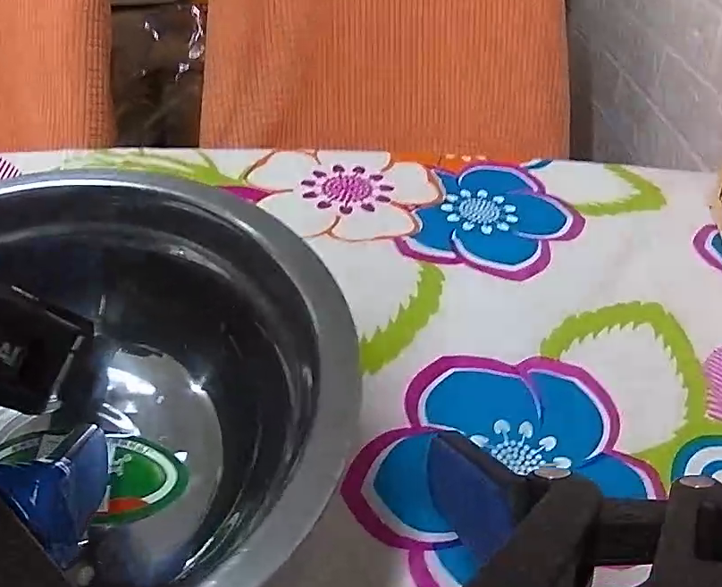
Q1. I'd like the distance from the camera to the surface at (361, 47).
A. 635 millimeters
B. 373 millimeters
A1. A. 635 millimeters

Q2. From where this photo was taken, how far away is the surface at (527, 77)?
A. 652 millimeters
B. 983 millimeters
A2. A. 652 millimeters

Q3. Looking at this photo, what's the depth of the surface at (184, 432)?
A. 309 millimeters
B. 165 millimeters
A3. B. 165 millimeters

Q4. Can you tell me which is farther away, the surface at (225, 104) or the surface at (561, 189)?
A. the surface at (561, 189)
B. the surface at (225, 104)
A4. B. the surface at (225, 104)

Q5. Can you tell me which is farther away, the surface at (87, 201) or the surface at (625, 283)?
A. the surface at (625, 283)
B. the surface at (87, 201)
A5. A. the surface at (625, 283)

